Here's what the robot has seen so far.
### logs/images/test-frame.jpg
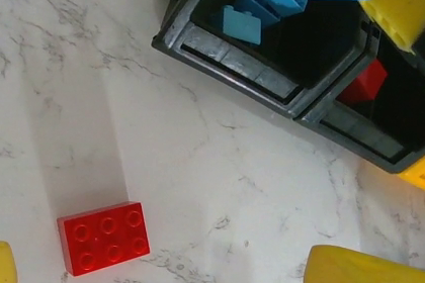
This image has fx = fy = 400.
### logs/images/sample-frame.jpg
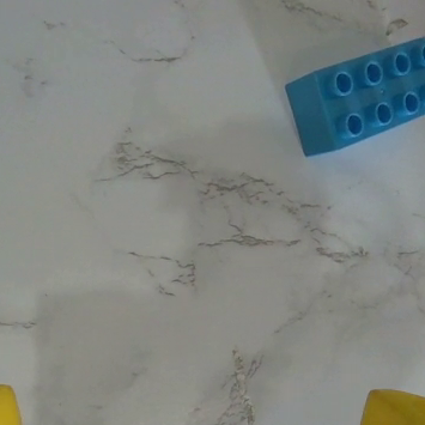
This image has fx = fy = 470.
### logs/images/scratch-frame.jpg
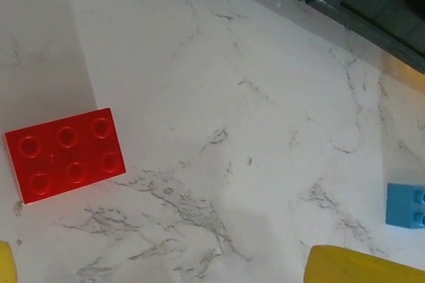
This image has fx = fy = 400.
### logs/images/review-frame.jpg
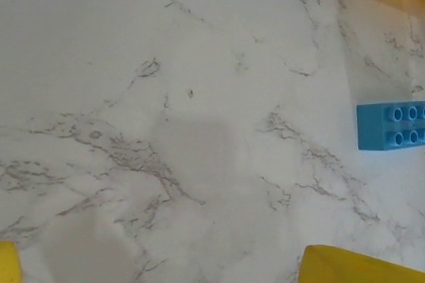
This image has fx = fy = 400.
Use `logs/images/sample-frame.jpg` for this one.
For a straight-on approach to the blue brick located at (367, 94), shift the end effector 7 centimeters right and 4 centimeters up.
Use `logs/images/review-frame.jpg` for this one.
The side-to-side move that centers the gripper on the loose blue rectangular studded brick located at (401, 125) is 16 centimeters right.
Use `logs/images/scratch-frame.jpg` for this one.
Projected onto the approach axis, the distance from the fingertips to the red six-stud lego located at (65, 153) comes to 8 centimeters.
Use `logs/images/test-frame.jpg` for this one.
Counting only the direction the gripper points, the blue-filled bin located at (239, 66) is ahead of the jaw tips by 18 centimeters.
